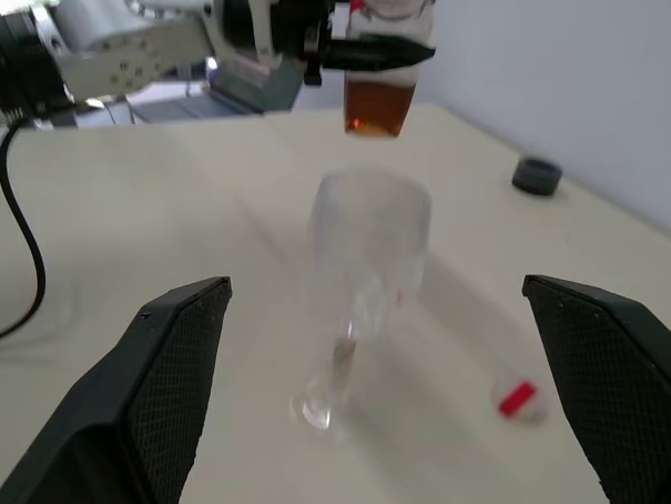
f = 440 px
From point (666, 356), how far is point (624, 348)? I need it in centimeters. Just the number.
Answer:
0.5
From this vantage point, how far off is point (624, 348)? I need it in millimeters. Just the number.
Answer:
68
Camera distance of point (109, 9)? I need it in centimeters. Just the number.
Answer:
26.7
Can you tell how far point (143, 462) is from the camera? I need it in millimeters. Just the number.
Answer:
61
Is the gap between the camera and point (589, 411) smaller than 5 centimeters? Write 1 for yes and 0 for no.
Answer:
0
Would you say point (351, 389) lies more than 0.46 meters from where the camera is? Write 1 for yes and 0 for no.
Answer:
0
